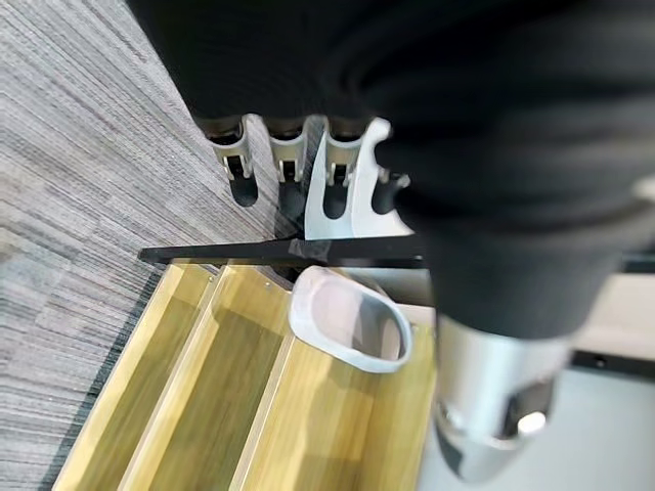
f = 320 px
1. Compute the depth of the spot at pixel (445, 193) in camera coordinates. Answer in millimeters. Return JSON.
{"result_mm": 51}
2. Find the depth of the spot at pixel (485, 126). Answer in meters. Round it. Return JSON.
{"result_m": 0.04}
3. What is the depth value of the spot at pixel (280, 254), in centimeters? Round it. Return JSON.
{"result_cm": 33}
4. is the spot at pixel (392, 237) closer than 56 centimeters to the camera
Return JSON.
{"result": true}
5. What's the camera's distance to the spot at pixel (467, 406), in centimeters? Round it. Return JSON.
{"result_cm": 8}
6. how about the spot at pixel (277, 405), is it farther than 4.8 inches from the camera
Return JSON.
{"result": true}
